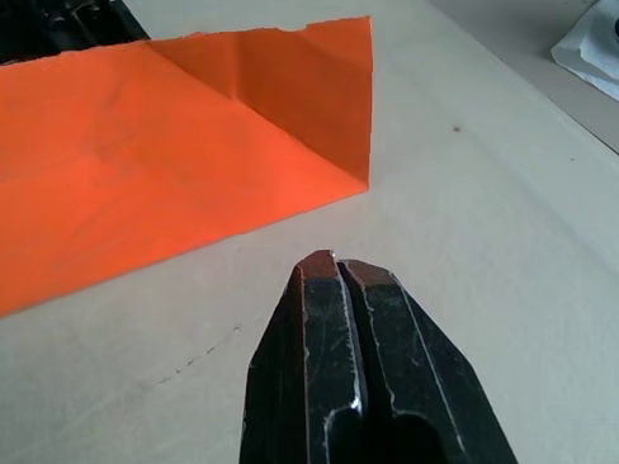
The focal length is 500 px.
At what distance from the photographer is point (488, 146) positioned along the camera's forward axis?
0.23 m

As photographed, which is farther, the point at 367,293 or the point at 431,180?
the point at 431,180

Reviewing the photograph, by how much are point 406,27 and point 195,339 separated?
0.695 feet

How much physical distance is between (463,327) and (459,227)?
0.04 metres

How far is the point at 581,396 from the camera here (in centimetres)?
16.5

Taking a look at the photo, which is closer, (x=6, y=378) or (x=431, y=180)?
(x=6, y=378)

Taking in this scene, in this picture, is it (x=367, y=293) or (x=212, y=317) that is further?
(x=212, y=317)

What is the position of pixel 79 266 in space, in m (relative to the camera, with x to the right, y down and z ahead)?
(-0.077, 0.012, 0.165)

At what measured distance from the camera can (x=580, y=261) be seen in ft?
0.65

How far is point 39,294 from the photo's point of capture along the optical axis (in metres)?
0.16

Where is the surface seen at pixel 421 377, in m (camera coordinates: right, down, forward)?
(0.014, 0.019, 0.064)

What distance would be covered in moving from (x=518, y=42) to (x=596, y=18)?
0.06 metres

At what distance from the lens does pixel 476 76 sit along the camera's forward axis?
259 millimetres

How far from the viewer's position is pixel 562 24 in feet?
0.97

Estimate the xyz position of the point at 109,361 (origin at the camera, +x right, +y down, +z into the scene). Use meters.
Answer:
(-0.061, 0.040, 0.152)

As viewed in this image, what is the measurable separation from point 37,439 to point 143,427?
1.12 inches

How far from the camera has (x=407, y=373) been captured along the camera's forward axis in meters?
0.06

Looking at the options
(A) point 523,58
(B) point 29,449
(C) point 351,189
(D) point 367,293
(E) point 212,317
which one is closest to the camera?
(D) point 367,293

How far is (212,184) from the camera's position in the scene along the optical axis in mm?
179

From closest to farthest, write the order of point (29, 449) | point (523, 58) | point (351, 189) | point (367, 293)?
point (367, 293)
point (29, 449)
point (351, 189)
point (523, 58)

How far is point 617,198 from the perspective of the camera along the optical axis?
0.22 meters

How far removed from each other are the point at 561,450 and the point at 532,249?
7.6 cm
